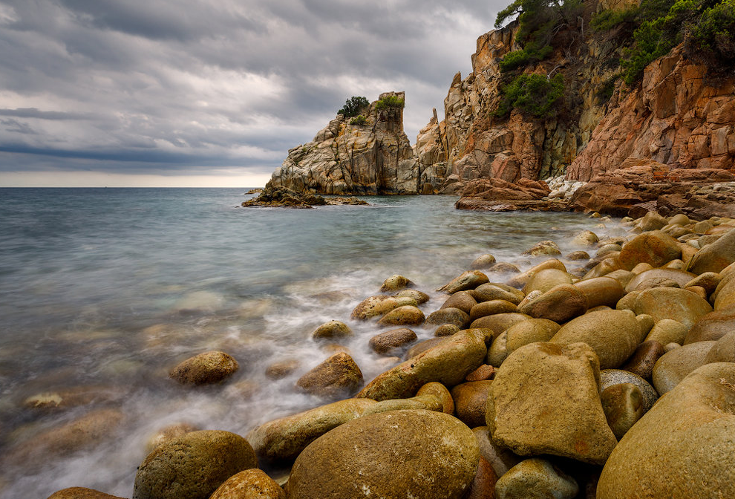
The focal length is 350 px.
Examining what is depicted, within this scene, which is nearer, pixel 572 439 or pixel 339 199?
pixel 572 439

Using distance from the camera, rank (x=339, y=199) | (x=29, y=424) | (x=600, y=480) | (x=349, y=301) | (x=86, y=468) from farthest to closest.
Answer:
1. (x=339, y=199)
2. (x=349, y=301)
3. (x=29, y=424)
4. (x=86, y=468)
5. (x=600, y=480)

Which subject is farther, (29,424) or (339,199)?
(339,199)

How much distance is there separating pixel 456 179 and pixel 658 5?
24511mm

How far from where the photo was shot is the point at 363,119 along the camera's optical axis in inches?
2303

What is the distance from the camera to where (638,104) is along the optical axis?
2154cm

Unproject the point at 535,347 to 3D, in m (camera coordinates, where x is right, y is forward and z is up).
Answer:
(1.29, 2.58, -0.74)

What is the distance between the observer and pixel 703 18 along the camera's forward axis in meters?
16.4

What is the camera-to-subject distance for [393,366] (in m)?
4.13

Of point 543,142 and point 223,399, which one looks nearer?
point 223,399

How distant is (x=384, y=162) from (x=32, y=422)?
5403 centimetres

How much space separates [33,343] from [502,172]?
3807cm

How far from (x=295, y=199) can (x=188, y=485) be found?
3523 centimetres

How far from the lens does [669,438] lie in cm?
146

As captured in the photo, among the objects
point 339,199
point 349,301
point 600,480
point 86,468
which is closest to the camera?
point 600,480

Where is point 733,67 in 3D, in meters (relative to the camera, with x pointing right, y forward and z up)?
(17.78, 15.65, 8.82)

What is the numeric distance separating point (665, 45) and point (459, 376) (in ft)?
92.1

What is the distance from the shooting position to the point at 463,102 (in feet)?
171

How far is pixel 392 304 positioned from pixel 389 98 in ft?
192

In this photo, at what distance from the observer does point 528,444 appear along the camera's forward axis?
203cm

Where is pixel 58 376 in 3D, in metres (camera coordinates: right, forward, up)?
(-3.61, 4.39, -1.49)

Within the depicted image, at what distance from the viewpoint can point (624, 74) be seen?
78.2 ft

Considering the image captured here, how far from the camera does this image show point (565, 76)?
118 ft
